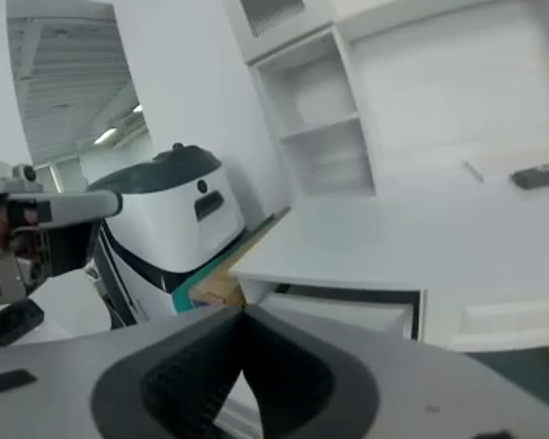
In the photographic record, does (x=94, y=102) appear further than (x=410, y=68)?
Yes

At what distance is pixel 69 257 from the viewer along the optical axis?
208mm

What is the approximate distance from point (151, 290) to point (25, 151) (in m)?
1.000

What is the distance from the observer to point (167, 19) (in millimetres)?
950

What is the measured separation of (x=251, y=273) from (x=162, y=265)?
0.393 m

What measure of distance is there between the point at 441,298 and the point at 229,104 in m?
1.079

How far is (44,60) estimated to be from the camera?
1422 millimetres

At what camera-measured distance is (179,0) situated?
0.864 meters

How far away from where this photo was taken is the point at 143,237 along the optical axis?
716mm

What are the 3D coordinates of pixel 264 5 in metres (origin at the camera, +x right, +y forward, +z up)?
(-0.011, 0.536, 0.633)

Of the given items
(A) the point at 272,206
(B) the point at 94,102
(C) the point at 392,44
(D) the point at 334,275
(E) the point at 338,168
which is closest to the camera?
(D) the point at 334,275

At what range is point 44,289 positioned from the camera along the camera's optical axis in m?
0.377

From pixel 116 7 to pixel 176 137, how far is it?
1.164 metres

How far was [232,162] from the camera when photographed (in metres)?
1.174

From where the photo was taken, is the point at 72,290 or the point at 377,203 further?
the point at 377,203

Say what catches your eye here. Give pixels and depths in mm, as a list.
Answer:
- drawer (341,308): 514 mm

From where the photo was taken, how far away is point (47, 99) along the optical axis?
7.021 feet

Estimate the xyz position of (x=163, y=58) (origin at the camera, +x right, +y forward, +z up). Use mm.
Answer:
(-629, 1083, 932)
